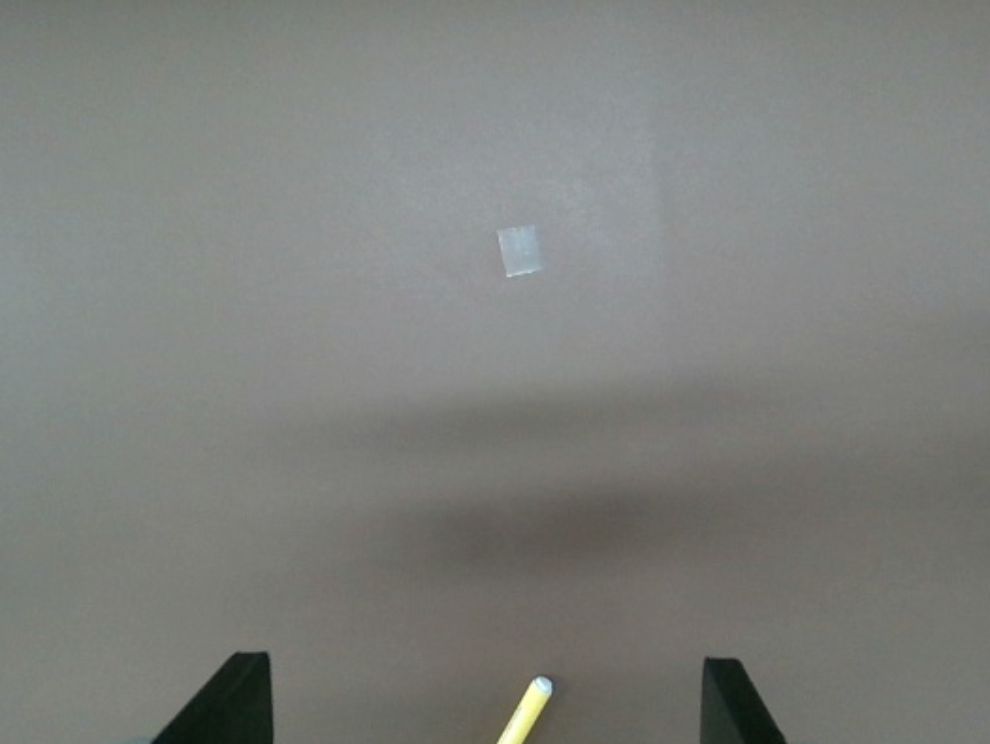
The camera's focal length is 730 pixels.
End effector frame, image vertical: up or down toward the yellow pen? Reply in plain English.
Direction: down.
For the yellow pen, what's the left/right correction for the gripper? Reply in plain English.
Around 13 mm right.
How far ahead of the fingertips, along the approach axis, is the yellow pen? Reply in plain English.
Still 331 mm.
